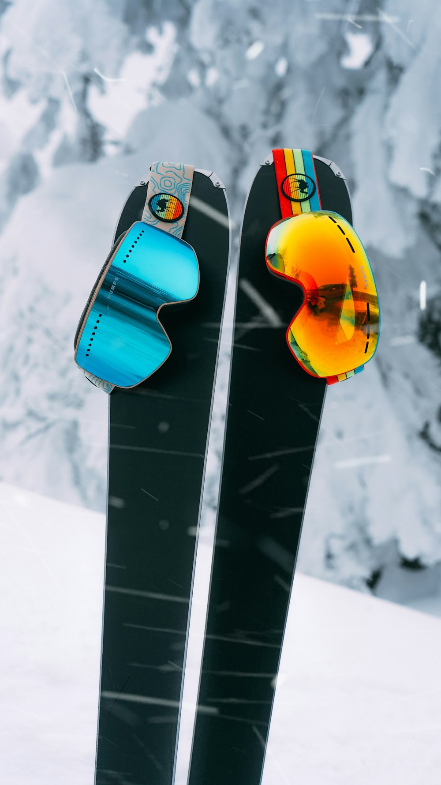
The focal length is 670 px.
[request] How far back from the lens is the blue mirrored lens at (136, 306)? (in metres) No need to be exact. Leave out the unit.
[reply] 0.69
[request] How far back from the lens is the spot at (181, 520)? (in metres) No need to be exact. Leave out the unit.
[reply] 0.76
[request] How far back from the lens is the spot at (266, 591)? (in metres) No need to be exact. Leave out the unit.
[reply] 0.78
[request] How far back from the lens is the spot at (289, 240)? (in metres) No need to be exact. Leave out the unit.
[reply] 0.72
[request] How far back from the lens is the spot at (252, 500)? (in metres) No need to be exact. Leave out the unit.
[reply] 0.78
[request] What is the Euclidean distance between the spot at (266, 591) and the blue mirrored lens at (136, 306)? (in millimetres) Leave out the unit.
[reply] 358
